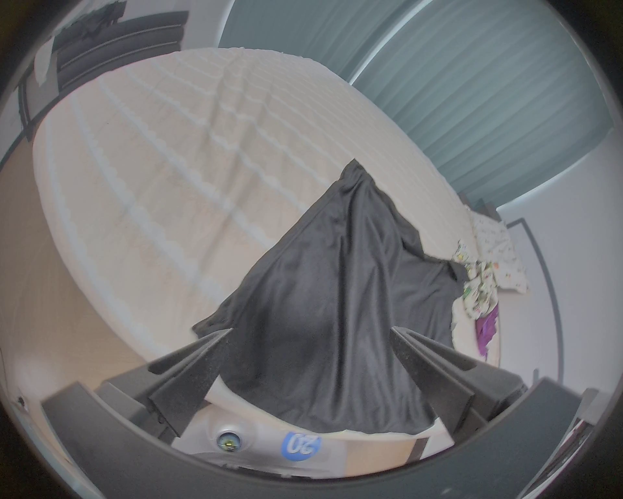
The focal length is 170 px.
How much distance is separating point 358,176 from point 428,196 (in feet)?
1.492

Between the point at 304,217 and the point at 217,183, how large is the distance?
0.117 meters

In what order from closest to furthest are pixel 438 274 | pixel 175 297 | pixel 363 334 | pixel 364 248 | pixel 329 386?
pixel 175 297, pixel 329 386, pixel 363 334, pixel 364 248, pixel 438 274

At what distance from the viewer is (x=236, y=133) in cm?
21.9

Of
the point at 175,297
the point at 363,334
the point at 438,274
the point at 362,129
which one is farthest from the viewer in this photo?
the point at 362,129

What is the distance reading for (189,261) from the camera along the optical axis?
140mm

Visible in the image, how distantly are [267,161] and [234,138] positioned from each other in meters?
0.066

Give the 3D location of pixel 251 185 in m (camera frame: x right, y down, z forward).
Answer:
(-0.075, -0.081, 0.201)

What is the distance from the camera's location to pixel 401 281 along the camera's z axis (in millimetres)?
275

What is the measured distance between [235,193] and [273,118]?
0.213 metres

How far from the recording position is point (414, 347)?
6.4cm

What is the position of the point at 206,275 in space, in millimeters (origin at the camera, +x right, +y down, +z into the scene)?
(-98, 25, 143)

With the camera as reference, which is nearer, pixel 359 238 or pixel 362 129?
pixel 359 238

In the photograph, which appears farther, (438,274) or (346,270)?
(438,274)

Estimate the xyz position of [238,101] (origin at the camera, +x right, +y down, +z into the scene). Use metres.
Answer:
(-0.142, -0.291, 0.249)

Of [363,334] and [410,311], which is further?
[410,311]

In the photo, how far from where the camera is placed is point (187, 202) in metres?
0.156

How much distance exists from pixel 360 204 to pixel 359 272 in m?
0.121

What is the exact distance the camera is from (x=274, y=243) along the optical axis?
0.622 ft

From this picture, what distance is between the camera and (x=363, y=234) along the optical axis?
0.260 metres

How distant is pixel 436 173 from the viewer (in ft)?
2.921

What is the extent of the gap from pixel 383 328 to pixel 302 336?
126mm

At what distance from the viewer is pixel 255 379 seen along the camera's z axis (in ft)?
0.415
